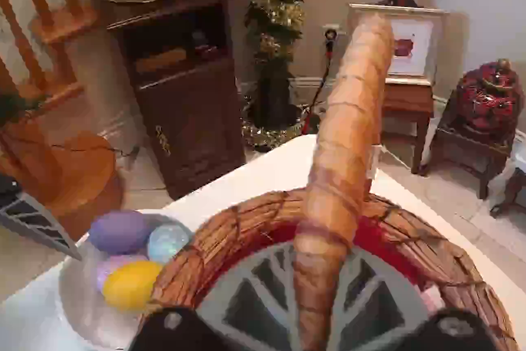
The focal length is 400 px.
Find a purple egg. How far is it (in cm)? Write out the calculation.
Location: (121, 231)
Endpoints: (89, 232), (149, 232)
Span in the image = 149 − 89 = 60 px
Actual span ≈ 5.3 cm
Distance = focal length × actual span / span in the image = 400 × 5.3 / 60 = 35.3 cm
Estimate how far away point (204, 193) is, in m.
0.465
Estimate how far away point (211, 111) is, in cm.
122.6
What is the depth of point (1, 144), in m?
0.970
